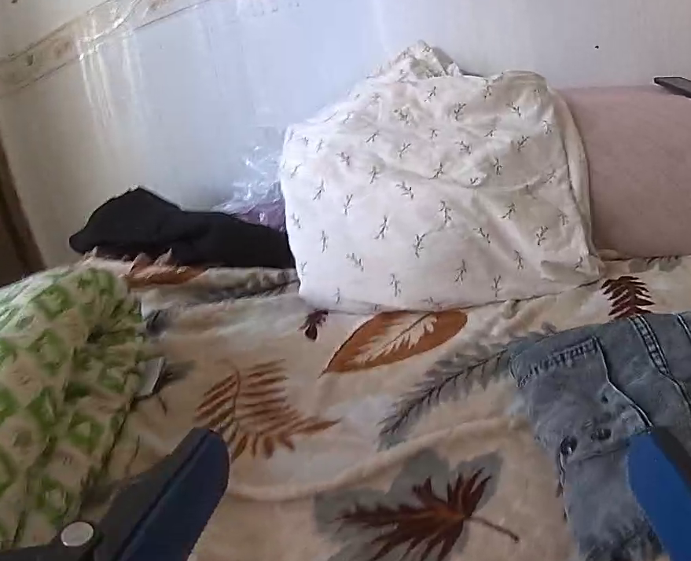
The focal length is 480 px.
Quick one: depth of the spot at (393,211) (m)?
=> The depth is 0.567 metres.
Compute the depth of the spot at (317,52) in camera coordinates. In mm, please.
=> Approximately 855 millimetres.
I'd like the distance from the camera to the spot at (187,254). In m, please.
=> About 0.696 metres.
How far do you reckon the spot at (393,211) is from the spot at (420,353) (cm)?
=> About 17.1 centimetres.
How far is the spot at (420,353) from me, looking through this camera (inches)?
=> Its depth is about 20.1 inches.
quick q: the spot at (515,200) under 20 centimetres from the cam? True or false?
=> false
